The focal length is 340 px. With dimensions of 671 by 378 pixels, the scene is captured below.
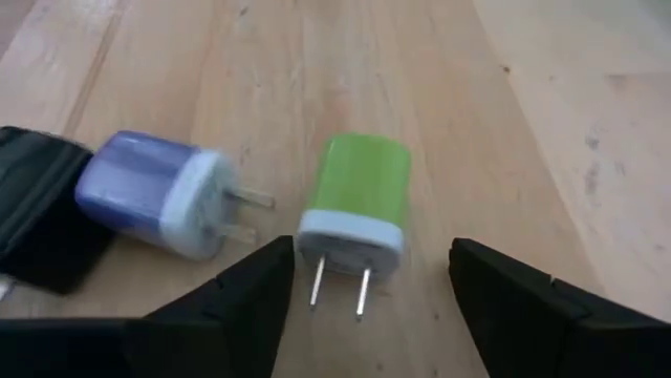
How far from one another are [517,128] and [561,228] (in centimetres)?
4.4

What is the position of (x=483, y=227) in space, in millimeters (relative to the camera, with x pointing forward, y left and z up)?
(116, -50, -13)

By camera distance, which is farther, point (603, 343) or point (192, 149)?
point (192, 149)

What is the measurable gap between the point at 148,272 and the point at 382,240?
0.247ft

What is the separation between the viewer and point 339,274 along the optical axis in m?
0.11

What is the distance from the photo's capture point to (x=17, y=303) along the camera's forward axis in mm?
101

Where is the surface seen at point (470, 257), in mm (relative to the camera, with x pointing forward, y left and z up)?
(90, -35, -18)

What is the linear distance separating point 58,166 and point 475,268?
0.375 feet

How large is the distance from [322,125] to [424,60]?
0.200 feet

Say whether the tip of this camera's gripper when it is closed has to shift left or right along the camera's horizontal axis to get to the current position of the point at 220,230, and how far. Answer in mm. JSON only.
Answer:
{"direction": "left", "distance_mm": 48}

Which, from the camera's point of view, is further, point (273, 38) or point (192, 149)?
point (273, 38)

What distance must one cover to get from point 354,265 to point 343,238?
0.049 feet

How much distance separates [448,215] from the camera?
118 millimetres

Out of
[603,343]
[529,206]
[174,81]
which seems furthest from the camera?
[174,81]

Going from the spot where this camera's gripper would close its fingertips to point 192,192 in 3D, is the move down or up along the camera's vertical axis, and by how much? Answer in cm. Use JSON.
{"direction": "up", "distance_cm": 1.8}

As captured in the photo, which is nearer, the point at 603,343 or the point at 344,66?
the point at 603,343

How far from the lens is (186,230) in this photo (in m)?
0.09

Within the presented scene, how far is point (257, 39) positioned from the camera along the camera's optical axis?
16.3cm

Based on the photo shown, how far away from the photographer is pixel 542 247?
0.11 meters

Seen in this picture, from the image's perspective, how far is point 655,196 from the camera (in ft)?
0.40

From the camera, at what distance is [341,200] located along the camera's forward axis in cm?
8.9

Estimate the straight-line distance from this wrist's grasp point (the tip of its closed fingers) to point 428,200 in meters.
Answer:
0.03

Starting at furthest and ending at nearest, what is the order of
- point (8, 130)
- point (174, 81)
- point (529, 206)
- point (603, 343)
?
1. point (174, 81)
2. point (529, 206)
3. point (8, 130)
4. point (603, 343)

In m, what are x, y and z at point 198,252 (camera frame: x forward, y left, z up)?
(0.100, 0.041, -0.018)

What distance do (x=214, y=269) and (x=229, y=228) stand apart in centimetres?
1.4

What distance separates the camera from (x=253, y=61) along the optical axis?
155 millimetres

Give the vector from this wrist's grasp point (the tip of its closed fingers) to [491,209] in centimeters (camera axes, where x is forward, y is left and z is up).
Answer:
(1.0, -4.4, 1.2)
